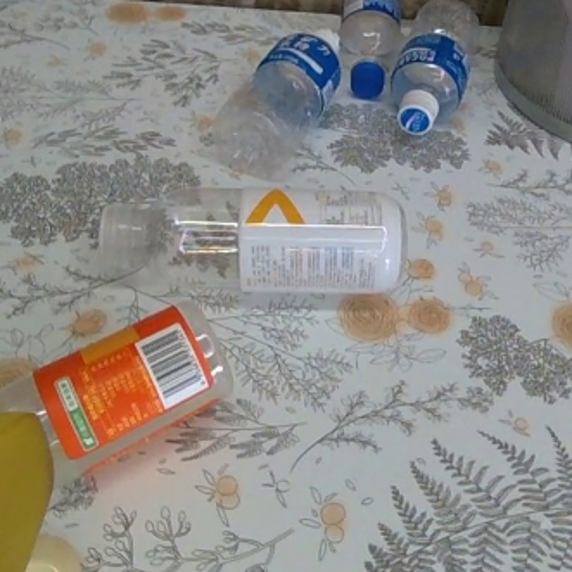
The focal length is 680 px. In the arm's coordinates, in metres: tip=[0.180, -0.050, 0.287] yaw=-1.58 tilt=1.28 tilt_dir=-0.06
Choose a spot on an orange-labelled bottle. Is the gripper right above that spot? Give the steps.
Orange-labelled bottle: pixel (132, 382)
Going straight down, the gripper lands: below the picture
Gap right in the picture ≈ -0.089 m
Gap up in the picture ≈ 0.131 m
Picture right, in the arm's axes = (cos(yaw), sin(yaw)) = (cos(-1.58), sin(-1.58)) = (-0.009, -1.000)
Picture up, in the arm's axes = (-sin(yaw), cos(yaw)) = (1.000, -0.009)
Move = gap right × picture right + gap up × picture up = -0.089 × (-0.009, -1.000) + 0.131 × (1.000, -0.009) = (0.132, 0.088) m
Goal = tip + move = (0.180, -0.050) + (0.132, 0.088) = (0.312, 0.038) m
Distance to move = √(0.132² + 0.088²) = 0.159 m
Lined up (within 0.02 m)? 0.159 ≥ 0.02, so no
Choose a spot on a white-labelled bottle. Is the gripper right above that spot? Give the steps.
White-labelled bottle: pixel (270, 246)
Going straight down, the gripper lands: below the picture
Gap right in the picture ≈ -0.032 m
Gap up in the picture ≈ 0.228 m
Picture right, in the arm's axes = (cos(yaw), sin(yaw)) = (cos(-1.58), sin(-1.58)) = (-0.009, -1.000)
Picture up, in the arm's axes = (-sin(yaw), cos(yaw)) = (1.000, -0.009)
Move = gap right × picture right + gap up × picture up = -0.032 × (-0.009, -1.000) + 0.228 × (1.000, -0.009) = (0.228, 0.030) m
Goal = tip + move = (0.180, -0.050) + (0.228, 0.030) = (0.408, -0.020) m
Distance to move = √(0.228² + 0.030²) = 0.230 m
Lined up (within 0.02 m)? 0.230 ≥ 0.02, so no
